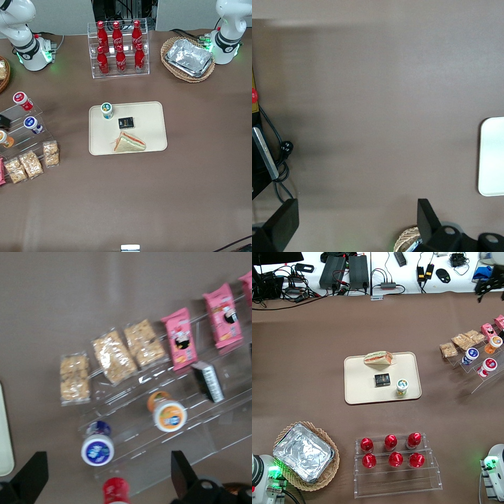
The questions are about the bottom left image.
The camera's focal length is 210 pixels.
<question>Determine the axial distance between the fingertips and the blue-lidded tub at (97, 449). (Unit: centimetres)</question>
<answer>It's 20.4 centimetres.</answer>
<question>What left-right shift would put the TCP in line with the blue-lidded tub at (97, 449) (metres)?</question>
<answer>Should be 0.038 metres to the left.</answer>
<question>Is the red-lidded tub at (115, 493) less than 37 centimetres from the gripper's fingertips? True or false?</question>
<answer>true</answer>
